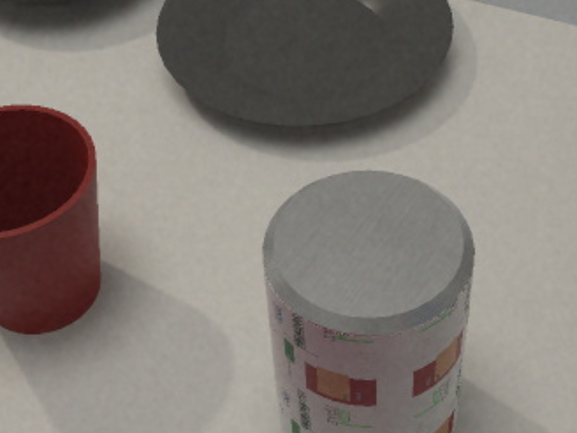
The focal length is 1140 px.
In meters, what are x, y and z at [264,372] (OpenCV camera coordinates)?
(-0.010, 0.067, 0.493)

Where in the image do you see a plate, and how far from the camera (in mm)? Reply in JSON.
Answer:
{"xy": [305, 30], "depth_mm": 635}

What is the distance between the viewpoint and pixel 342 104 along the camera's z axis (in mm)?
582

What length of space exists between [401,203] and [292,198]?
39 mm

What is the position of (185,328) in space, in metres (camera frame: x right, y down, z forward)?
(-0.045, 0.049, 0.511)

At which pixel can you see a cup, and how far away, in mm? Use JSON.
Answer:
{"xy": [11, 190], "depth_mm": 520}

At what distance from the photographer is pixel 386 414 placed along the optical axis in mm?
412

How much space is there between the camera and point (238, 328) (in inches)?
20.05

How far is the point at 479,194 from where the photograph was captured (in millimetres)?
554

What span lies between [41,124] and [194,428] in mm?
145

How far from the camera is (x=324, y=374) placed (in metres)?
0.40

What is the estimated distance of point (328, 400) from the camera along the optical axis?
1.348ft

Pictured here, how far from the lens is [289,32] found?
2.081ft

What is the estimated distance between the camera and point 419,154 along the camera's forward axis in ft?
1.88
